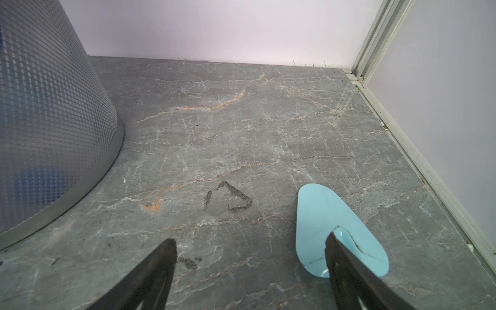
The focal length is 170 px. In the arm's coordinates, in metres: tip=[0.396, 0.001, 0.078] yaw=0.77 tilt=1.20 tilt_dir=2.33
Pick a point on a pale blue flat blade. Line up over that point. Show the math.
Pale blue flat blade: at (319, 211)
Where the gripper would land: (246, 272)
Offset right in the picture ~ 0.069 m
Offset up in the picture ~ 0.042 m
Picture right, in the arm's axes = (cos(yaw), sin(yaw)) = (cos(0.77), sin(0.77)) = (0.718, 0.696)
Picture up, in the arm's axes = (-sin(yaw), cos(yaw)) = (-0.696, 0.718)
Move = offset right * picture right + offset up * picture up = 0.069 * (0.718, 0.696) + 0.042 * (-0.696, 0.718) = (0.020, 0.078) m
New position = tip + move = (0.396, 0.001) + (0.020, 0.078) = (0.416, 0.079) m
Length of the move = sqrt(0.020**2 + 0.078**2) = 0.081 m
Lined up before moving (within 0.02 m)? 0.081 >= 0.02, so no
